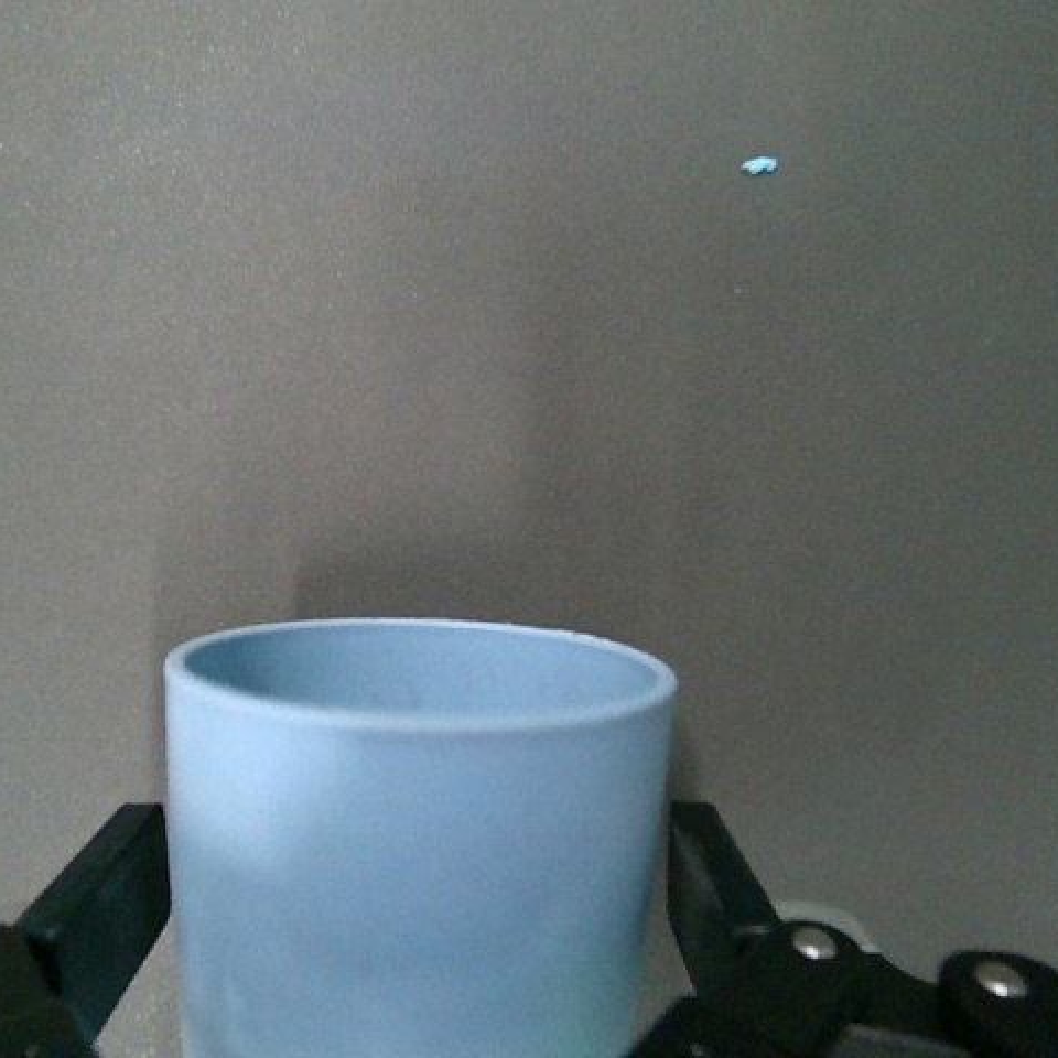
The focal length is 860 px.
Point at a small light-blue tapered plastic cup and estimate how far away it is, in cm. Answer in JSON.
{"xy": [415, 805], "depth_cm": 11.0}
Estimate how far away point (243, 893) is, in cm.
11.7
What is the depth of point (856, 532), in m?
0.181
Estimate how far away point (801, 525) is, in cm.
18.1
